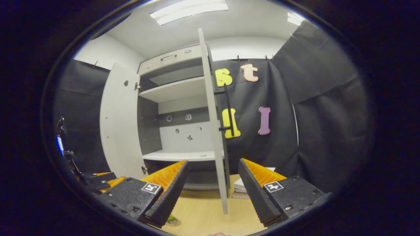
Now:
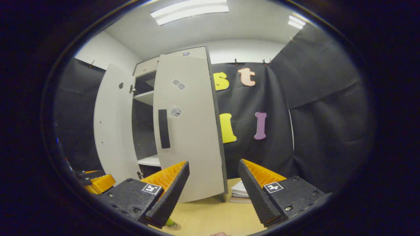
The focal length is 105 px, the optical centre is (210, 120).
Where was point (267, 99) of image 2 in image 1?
[270, 94]
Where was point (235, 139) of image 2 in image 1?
[239, 134]
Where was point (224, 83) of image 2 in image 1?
[227, 79]
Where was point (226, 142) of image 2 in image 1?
[229, 137]
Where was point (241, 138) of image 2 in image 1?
[245, 133]
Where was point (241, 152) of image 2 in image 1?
[244, 147]
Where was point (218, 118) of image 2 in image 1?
[221, 113]
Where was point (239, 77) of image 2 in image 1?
[242, 73]
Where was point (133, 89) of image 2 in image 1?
[138, 87]
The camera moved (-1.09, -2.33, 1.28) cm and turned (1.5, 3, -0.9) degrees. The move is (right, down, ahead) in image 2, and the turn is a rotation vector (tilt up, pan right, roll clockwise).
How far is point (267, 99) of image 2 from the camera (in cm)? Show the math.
Same point in image 1: (270, 94)
Lens distortion: too large to triangulate
Depth by eye ≈ 98.4 cm
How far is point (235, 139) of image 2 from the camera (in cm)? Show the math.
Same point in image 1: (239, 134)
Lens distortion: small
With the camera's turn undone = (239, 134) rotated by (-1.5, -3, 0.9) degrees = (233, 137)
Parallax in x = 233 - 235 = -2 px, too small to triangulate
Depth by eye ≈ 96.1 cm
